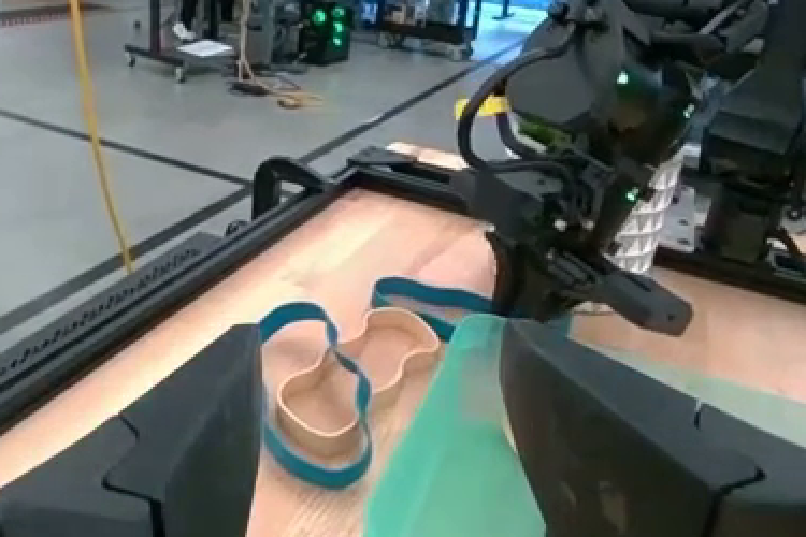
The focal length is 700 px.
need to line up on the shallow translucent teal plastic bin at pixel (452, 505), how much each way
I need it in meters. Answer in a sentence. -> Jog 0.060 m to the right and 0.200 m down.
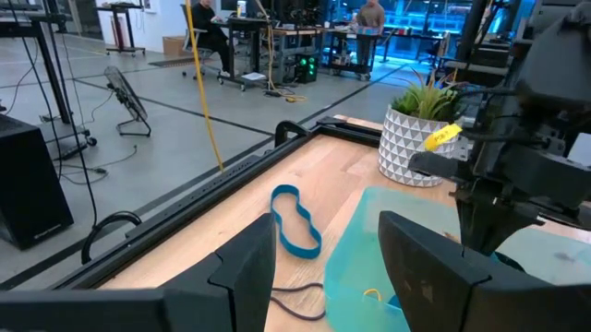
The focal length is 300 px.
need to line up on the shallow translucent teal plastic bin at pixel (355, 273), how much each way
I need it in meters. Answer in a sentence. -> Jog 0.056 m to the right and 0.176 m down.
